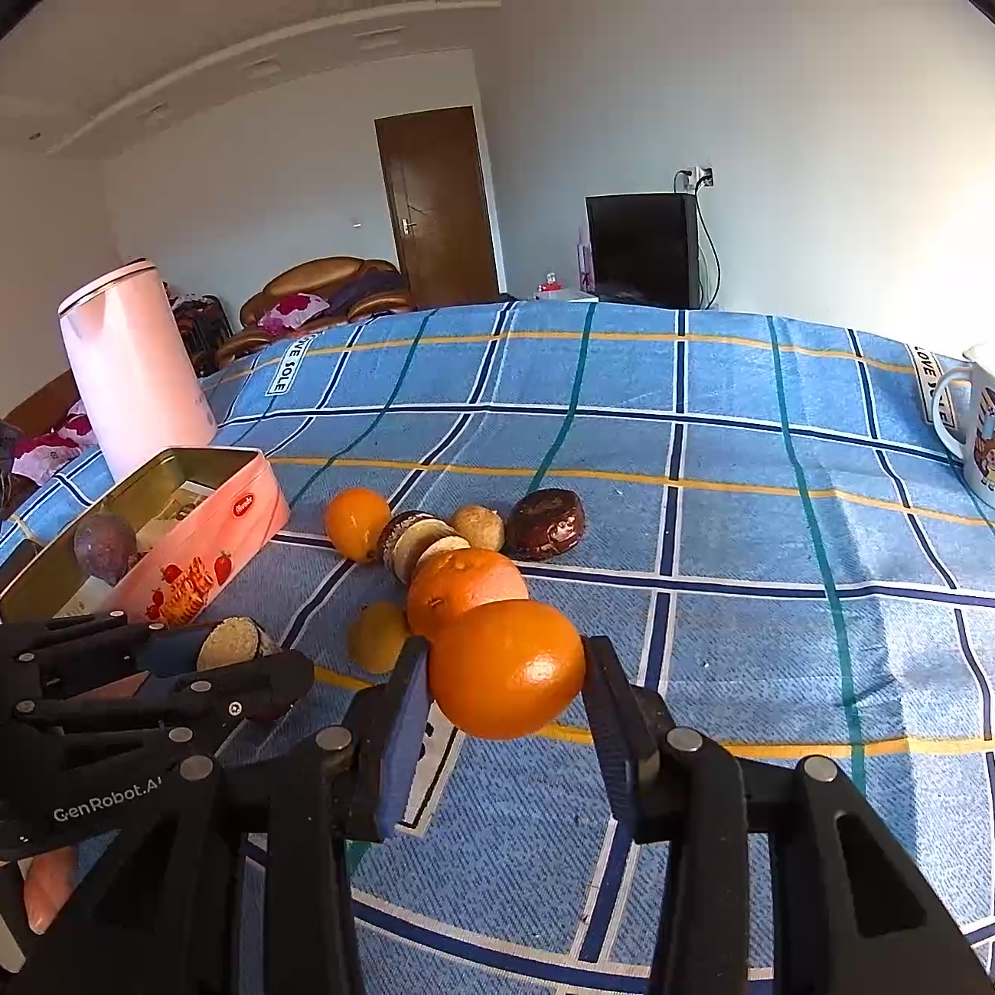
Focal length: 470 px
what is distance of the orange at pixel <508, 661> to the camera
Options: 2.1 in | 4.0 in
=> 4.0 in
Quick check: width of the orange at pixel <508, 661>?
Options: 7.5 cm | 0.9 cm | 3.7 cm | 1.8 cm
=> 3.7 cm
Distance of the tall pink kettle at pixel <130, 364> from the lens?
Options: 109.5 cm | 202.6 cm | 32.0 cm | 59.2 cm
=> 32.0 cm
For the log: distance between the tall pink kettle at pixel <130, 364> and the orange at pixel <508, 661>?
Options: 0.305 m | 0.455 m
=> 0.455 m
